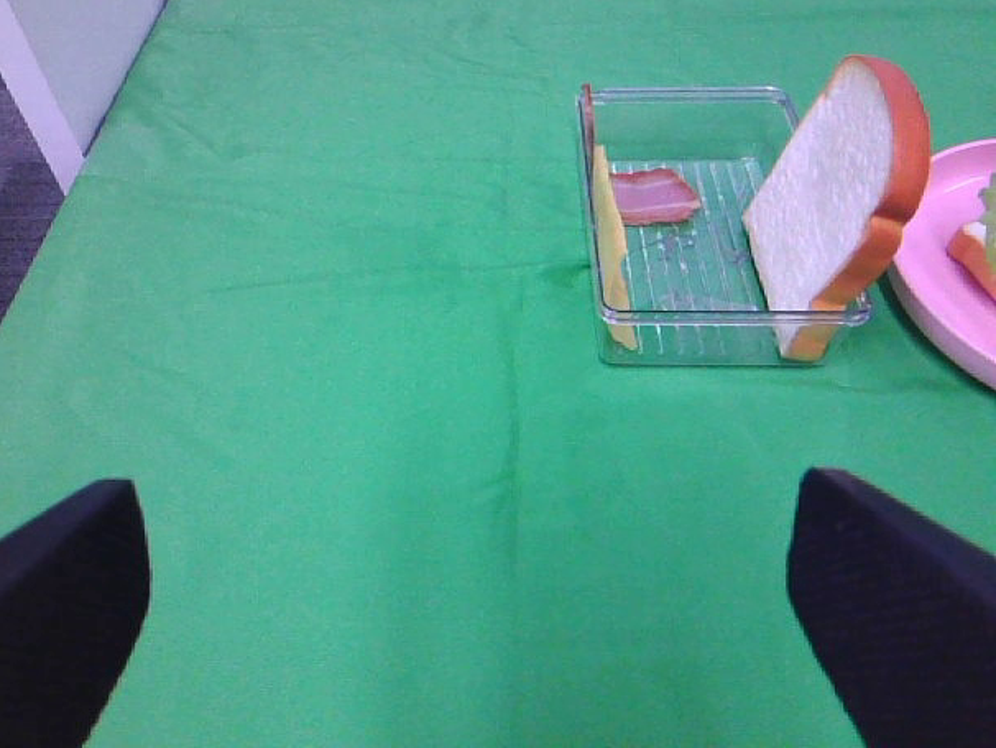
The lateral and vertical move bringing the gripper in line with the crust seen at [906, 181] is 19 cm to the right and 0 cm up.
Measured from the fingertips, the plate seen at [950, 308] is 43 cm away.
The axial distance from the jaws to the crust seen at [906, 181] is 25 cm.
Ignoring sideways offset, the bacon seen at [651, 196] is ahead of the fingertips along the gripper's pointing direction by 41 cm.
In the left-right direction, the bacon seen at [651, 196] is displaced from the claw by 12 cm to the right.
